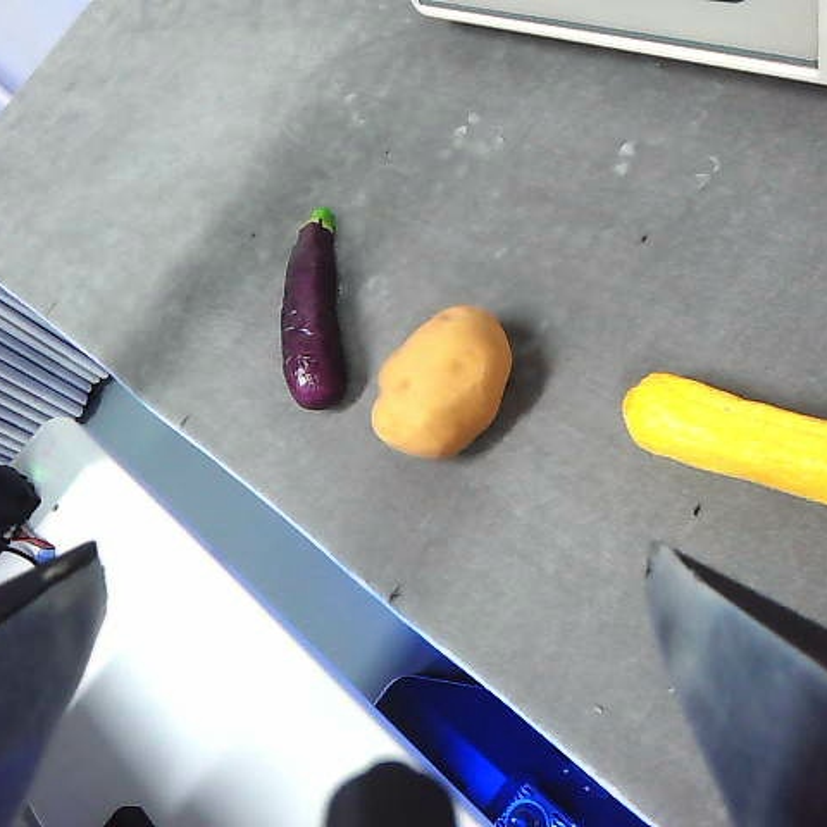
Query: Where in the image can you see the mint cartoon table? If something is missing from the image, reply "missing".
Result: missing
